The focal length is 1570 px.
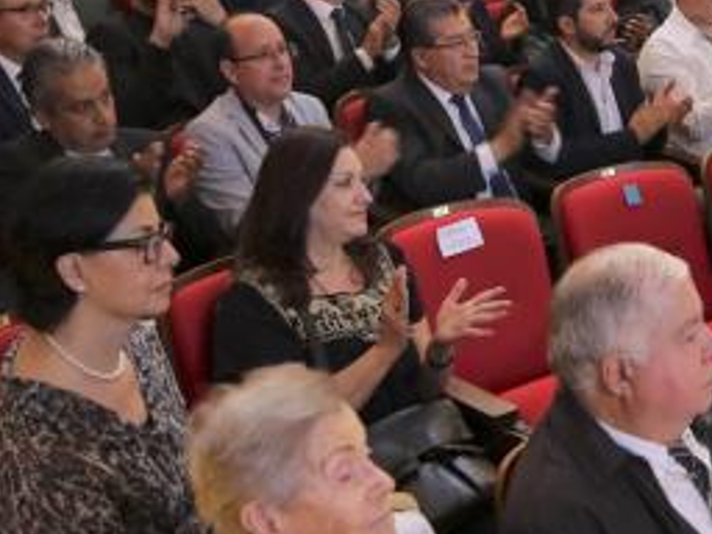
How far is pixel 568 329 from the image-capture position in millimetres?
2023

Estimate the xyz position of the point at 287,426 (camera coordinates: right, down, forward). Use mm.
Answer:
(-69, 167, 1667)

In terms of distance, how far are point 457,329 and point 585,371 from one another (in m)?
0.70

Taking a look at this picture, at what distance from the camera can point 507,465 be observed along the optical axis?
2385 millimetres

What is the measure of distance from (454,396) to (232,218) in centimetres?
119

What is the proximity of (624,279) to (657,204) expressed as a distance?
153cm

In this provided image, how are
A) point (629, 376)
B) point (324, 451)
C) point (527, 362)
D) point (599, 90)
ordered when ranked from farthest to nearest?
point (599, 90)
point (527, 362)
point (629, 376)
point (324, 451)

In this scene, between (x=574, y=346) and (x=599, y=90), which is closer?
(x=574, y=346)

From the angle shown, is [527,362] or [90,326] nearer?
[90,326]

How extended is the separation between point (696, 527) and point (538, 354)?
1.18 m

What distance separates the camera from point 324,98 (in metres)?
4.95

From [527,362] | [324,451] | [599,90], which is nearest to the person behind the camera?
[324,451]

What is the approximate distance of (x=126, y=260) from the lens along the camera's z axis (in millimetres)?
2154

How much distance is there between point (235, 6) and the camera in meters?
6.17

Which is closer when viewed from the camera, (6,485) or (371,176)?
(6,485)

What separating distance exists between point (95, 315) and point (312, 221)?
23.6 inches

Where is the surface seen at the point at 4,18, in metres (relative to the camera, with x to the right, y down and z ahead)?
(-0.95, -0.68, 4.42)

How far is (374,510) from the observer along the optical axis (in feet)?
5.46

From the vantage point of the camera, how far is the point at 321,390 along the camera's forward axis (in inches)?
67.6

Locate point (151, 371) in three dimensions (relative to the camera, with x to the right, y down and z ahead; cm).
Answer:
(-29, 15, 232)

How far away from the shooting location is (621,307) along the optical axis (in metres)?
1.98

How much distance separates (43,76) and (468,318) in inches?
54.2

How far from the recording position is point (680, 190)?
3.53m
